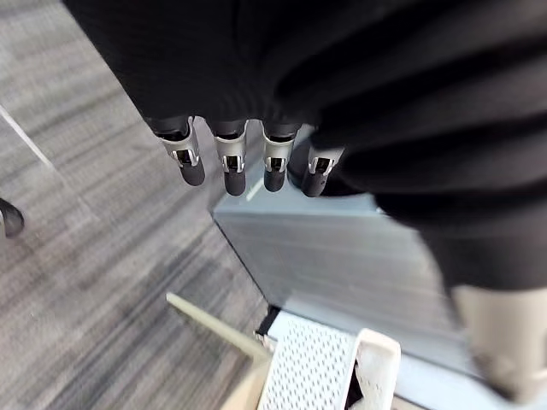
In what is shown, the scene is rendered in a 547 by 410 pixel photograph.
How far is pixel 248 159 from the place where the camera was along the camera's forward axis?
3.028ft

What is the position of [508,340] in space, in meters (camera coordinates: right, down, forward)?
(0.130, 0.071, 0.146)

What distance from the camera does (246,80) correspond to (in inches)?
2.92

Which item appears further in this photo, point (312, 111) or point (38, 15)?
point (38, 15)

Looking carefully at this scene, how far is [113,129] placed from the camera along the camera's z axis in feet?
2.033

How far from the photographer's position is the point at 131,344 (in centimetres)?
69.3

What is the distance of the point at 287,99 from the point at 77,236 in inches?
27.52

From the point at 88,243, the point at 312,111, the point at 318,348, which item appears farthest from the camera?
the point at 88,243

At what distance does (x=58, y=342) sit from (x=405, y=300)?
2.594 feet

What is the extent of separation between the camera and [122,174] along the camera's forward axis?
64.5 centimetres

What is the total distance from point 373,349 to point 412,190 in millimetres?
551

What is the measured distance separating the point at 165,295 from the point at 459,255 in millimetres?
791

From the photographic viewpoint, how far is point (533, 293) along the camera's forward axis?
4.54 inches

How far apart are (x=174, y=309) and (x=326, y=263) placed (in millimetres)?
475

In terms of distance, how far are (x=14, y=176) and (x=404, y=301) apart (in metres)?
0.868

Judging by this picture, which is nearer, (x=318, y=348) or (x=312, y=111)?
(x=312, y=111)

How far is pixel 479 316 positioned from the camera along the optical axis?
14.1 centimetres

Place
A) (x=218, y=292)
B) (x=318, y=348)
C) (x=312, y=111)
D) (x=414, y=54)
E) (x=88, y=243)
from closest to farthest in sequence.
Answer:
(x=414, y=54), (x=312, y=111), (x=318, y=348), (x=88, y=243), (x=218, y=292)

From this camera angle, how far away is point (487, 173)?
0.070m

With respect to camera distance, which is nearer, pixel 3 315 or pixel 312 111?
pixel 312 111

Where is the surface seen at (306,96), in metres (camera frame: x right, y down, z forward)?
(0.007, -0.033, 0.072)

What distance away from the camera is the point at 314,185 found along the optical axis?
0.556 ft

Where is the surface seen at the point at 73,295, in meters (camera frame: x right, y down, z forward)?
(-0.477, 0.186, 0.593)
